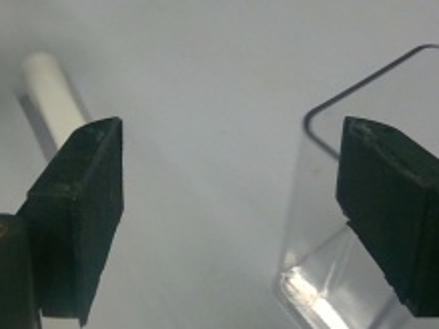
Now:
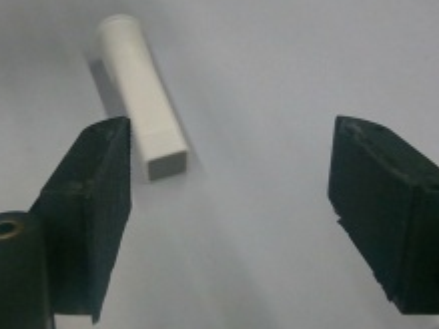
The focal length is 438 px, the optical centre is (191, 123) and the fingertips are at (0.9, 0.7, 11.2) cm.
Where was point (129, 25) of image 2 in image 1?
[47, 59]
